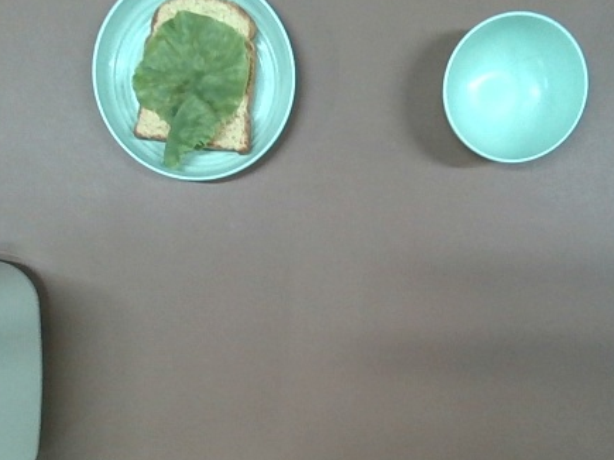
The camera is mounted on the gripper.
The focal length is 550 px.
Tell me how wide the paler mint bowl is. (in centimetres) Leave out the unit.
13.5
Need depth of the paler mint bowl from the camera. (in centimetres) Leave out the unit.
54.6
